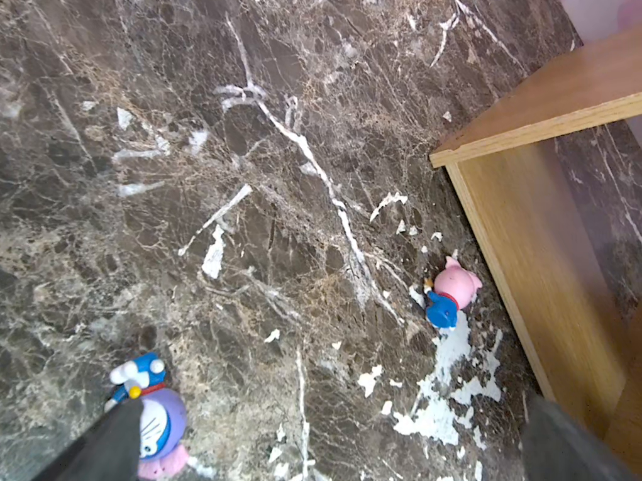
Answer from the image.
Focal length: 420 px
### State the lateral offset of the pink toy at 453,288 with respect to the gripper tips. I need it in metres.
0.087 metres right.

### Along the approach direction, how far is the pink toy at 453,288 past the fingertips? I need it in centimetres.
18.7 centimetres ahead.

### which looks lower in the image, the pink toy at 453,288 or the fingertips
In the image, the fingertips appear lower than the pink toy at 453,288.

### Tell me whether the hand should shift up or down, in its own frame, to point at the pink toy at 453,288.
It's down in the gripper's frame.

